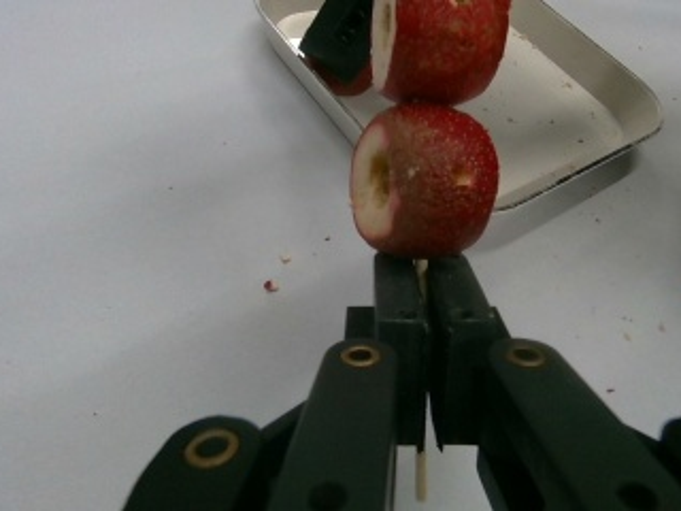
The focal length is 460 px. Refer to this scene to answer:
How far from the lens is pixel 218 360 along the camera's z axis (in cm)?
12.6

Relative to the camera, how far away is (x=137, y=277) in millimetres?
135

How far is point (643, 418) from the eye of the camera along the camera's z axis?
135 mm

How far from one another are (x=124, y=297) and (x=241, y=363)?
3.8 cm

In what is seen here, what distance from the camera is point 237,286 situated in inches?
5.47

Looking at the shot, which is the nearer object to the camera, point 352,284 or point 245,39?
point 352,284

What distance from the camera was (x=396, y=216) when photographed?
0.271ft

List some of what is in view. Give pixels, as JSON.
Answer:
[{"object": "skewer", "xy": [422, 473]}]

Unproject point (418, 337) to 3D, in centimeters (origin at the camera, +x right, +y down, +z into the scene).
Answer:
(1.3, 1.3, 7.5)

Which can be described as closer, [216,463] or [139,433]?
[216,463]

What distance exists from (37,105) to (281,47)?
8.9 centimetres

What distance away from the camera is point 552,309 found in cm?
15.3

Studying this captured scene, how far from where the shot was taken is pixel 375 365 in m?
0.067

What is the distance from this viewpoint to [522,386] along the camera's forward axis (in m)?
0.060

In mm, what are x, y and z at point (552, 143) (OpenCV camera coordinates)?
(93, -49, 198)

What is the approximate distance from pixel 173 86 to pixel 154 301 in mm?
93

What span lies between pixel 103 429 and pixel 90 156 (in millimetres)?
89
